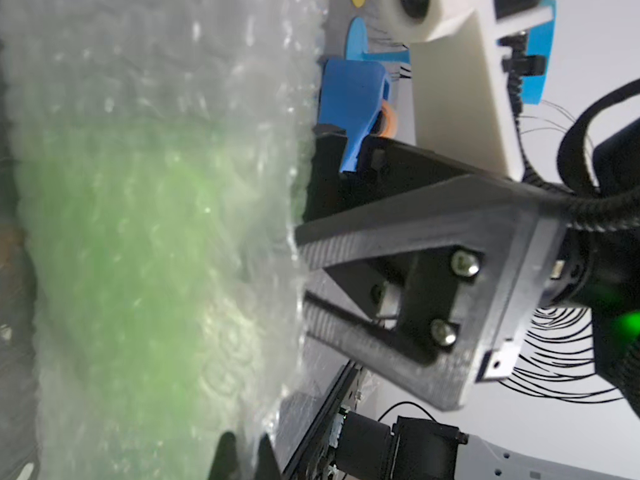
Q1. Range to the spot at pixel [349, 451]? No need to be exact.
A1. 528 millimeters

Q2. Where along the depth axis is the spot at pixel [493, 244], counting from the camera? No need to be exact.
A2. 128 millimeters

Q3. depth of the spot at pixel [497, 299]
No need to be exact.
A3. 133 millimeters

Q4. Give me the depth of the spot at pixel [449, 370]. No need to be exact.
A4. 141 millimeters

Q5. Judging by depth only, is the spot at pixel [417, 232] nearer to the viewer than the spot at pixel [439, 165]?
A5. yes

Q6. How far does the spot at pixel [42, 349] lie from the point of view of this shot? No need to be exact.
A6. 139 millimeters

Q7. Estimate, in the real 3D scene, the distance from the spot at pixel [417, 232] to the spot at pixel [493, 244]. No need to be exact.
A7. 20 millimeters

